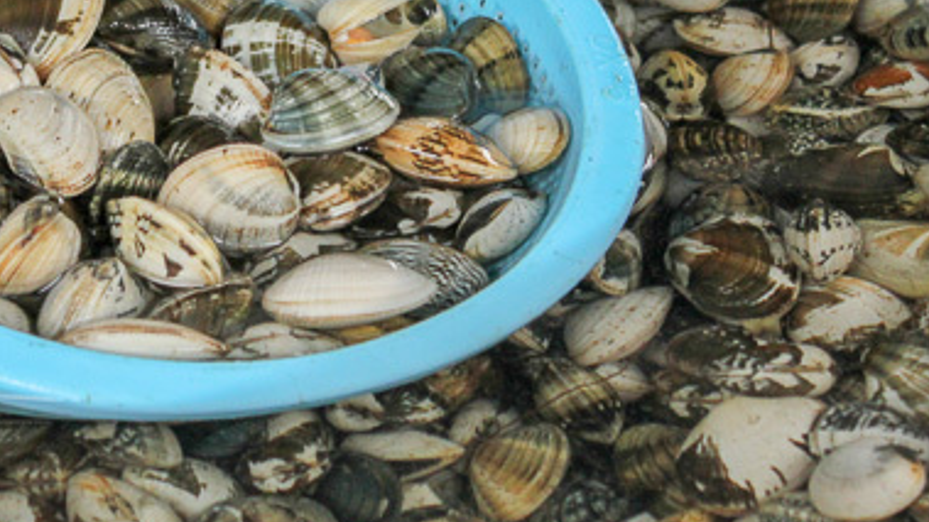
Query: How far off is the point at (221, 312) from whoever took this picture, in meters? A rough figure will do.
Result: 0.59 m
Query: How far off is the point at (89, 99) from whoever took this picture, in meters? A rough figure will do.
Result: 0.63 m
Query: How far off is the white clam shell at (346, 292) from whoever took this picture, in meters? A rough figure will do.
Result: 0.58 m
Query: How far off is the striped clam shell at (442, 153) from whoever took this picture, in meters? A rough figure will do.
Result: 0.62 m
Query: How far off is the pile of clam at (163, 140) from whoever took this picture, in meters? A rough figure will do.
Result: 0.64 m
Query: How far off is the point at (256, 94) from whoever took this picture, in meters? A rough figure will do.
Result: 0.64 m
